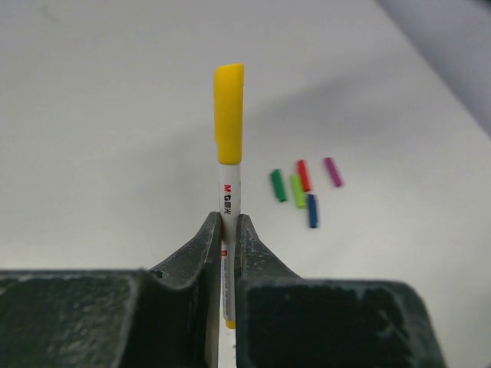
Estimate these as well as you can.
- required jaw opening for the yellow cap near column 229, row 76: 1.1 cm
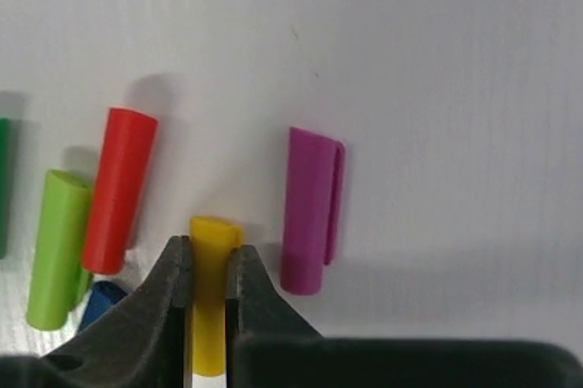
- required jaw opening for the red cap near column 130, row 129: 1.1 cm
